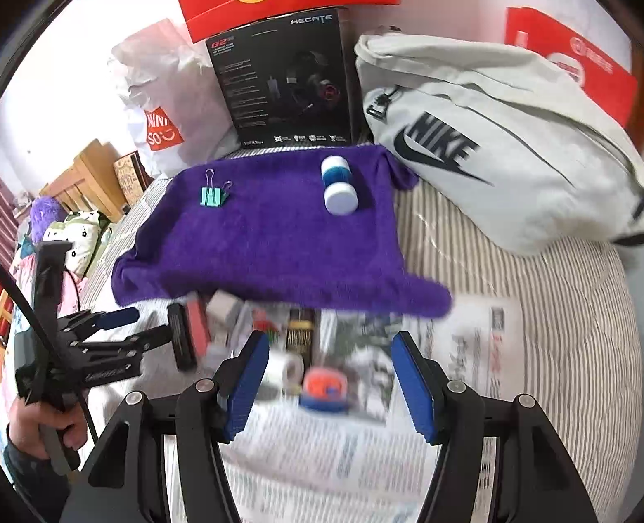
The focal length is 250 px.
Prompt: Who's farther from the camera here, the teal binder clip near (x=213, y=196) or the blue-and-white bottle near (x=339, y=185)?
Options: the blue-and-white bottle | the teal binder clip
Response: the teal binder clip

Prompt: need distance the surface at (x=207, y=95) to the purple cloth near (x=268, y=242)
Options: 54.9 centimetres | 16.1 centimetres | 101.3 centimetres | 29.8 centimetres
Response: 29.8 centimetres

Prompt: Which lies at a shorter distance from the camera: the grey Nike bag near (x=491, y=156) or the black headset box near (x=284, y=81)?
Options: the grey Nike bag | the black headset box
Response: the grey Nike bag

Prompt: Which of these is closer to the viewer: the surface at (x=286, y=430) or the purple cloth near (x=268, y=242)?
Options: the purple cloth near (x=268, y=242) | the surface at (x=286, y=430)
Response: the surface at (x=286, y=430)

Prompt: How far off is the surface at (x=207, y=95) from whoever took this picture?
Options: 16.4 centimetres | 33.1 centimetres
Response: 33.1 centimetres

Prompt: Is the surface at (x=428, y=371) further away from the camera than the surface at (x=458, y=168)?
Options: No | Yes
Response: No

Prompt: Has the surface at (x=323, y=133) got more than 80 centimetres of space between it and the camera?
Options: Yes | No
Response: No

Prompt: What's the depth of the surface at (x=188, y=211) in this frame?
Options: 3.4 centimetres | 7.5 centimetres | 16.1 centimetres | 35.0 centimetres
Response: 35.0 centimetres

